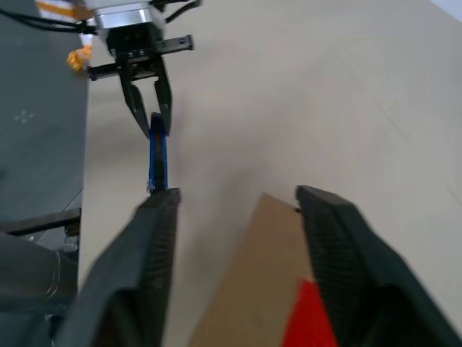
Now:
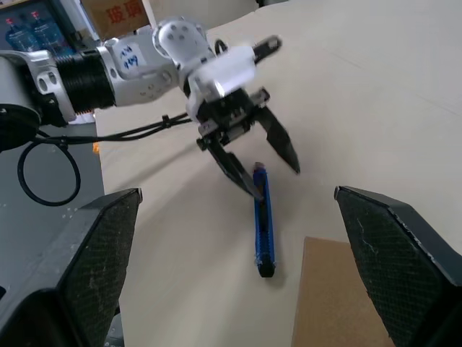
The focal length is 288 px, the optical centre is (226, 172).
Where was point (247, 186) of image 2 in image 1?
moved
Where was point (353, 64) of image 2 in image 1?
[344, 68]
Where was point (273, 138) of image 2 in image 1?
moved
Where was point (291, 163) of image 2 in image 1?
moved
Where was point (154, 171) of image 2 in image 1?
hidden
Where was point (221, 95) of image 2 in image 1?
moved
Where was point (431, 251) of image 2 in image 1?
on the gripper
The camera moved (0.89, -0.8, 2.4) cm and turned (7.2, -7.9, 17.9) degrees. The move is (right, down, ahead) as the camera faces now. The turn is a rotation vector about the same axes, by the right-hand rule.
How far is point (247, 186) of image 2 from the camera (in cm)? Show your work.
Match in image 1: it moved, so can't triangulate
Estimated depth ~ 25.1 cm
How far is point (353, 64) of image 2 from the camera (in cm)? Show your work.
Match in image 1: (344, 68)
Lens distortion: small
With the camera's turn undone = (344, 68) rotated by (-7.2, 7.9, -17.9) degrees = (352, 65)
Disparity in x = 352 - 353 = -1 px, too small to triangulate
Estimated depth ~ 42.4 cm
